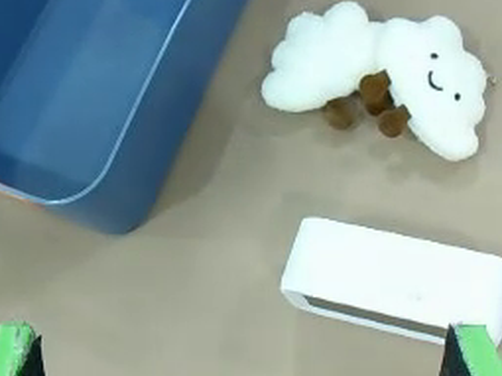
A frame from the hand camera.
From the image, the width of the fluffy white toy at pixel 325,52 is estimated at 7.9 cm.
